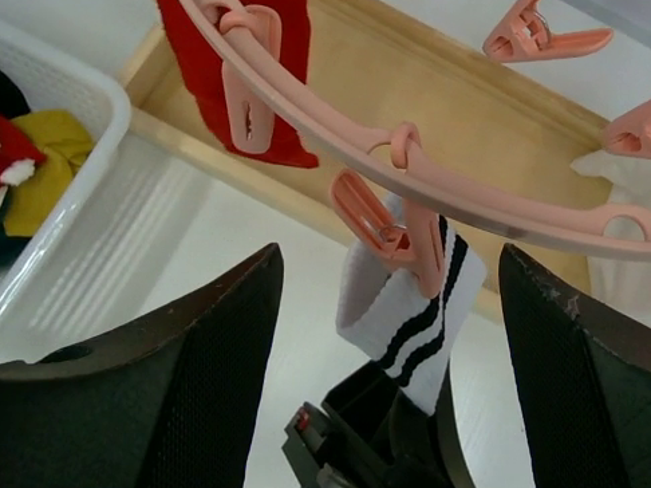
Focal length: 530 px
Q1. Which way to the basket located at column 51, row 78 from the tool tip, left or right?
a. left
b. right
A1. a

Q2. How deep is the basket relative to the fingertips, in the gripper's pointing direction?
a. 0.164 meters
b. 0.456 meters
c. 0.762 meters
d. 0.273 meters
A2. d

